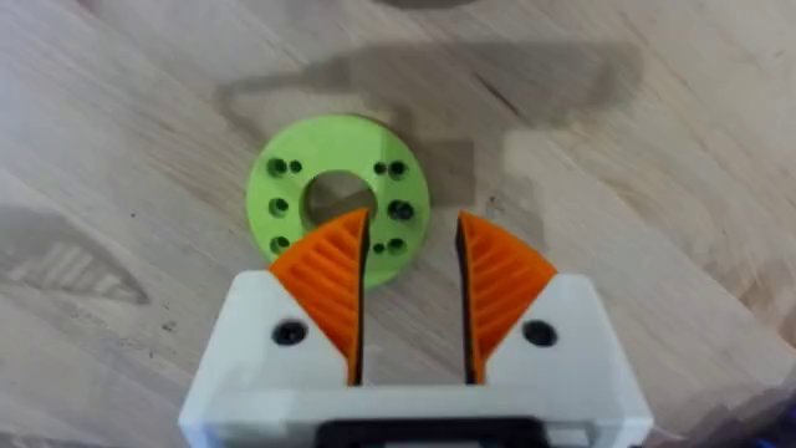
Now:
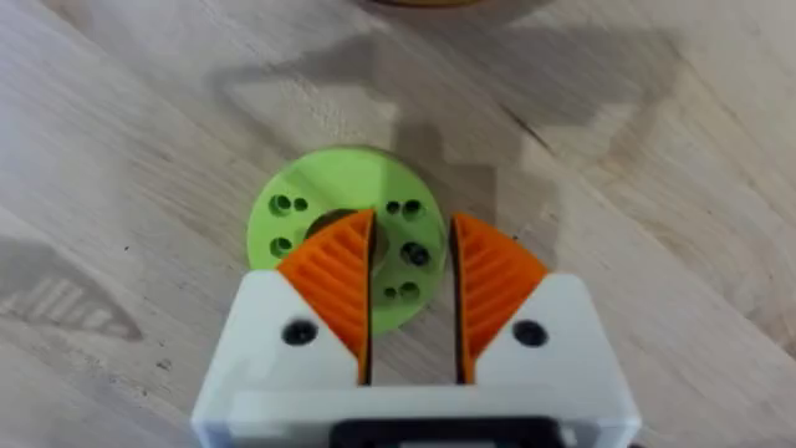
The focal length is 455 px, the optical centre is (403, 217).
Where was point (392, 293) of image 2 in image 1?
[380, 249]
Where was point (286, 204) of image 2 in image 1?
[282, 167]
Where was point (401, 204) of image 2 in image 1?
[387, 165]
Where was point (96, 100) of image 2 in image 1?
[104, 75]
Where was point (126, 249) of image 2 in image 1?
[132, 216]
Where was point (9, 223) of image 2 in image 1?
[22, 193]
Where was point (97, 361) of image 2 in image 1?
[105, 324]
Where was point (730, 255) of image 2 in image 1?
[687, 211]
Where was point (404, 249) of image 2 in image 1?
[391, 207]
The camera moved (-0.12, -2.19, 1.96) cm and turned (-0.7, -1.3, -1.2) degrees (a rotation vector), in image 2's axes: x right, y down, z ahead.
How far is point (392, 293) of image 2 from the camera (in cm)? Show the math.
In image 1: (380, 249)
Lens distortion: small
With the camera's turn undone = (380, 249) rotated by (0.7, 1.3, 1.2) degrees = (390, 243)
Shift in y = 243 − 293 = -50 px
Pixels from centre = 243 − 217 = 26 px
Depth = (focal length × move down − pixels from centre × move ahead) ÷ shift = (455 × (-2.19) − 26 × 1.96) ÷ (-50) = (-996.45 − 50.96) ÷ (-50) = -1047.41 ÷ (-50) = 20.9 cm
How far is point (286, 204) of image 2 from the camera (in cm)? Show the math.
In image 1: (282, 167)
Lens distortion: small
With the camera's turn undone = (282, 167) rotated by (0.7, 1.3, 1.2) degrees = (294, 159)
Shift in y = 159 − 204 = -45 px
Pixels from centre = 159 − 217 = -58 px
Depth = (focal length × move down − pixels from centre × move ahead) ÷ shift = (455 × (-2.19) − (-58) × 1.96) ÷ (-45) = (-996.45 − (-113.68)) ÷ (-45) = -882.77 ÷ (-45) = 19.6 cm
